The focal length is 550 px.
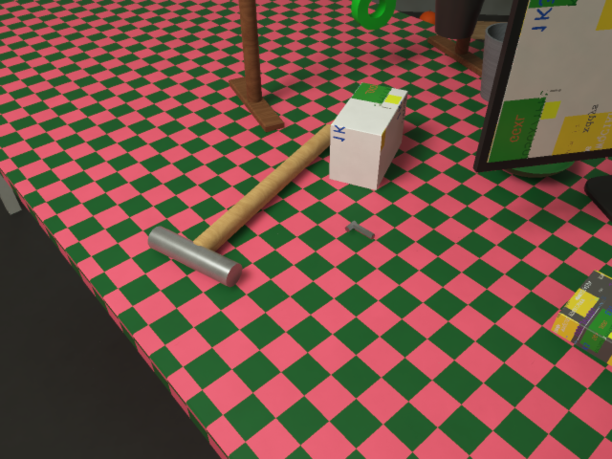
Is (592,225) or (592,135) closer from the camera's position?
(592,135)

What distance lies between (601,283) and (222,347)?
0.375m

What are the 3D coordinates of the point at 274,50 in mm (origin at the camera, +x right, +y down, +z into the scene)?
(-57, -329, 1008)

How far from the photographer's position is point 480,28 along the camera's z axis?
232.9cm

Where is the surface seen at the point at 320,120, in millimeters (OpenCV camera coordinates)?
(22, -163, 822)

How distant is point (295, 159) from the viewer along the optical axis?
70.5 centimetres

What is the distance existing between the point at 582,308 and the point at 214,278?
0.360 metres

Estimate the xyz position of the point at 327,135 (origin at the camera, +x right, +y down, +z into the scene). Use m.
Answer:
(0.029, -0.129, 0.750)

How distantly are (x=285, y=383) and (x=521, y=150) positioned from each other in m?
0.315

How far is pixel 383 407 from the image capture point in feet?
1.547

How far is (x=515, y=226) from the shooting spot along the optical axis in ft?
2.113

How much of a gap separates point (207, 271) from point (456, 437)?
0.285m

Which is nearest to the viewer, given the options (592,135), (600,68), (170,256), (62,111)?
(600,68)

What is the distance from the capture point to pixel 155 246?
60.1cm

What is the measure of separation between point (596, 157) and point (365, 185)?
0.260 meters

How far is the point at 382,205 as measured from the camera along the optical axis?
67.5 cm

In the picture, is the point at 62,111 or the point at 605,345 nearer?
the point at 605,345

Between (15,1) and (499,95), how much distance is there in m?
1.147

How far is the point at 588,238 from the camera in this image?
2.058ft

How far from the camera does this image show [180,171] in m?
0.729

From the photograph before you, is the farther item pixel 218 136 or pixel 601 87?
pixel 218 136

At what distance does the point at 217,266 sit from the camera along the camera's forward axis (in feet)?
1.852

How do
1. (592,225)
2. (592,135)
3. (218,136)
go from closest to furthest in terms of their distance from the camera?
(592,135) < (592,225) < (218,136)
